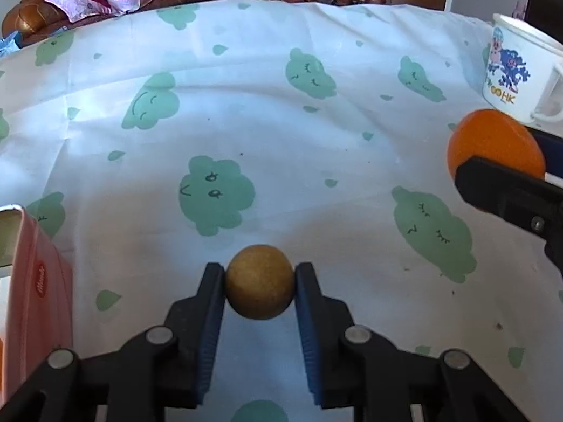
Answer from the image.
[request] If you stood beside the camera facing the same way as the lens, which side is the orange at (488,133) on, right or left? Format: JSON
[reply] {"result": "right"}
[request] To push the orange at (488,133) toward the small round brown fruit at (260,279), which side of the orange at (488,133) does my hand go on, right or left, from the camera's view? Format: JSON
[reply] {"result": "right"}
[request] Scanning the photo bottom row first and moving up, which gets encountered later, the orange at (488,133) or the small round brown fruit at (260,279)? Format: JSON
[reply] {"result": "the orange"}
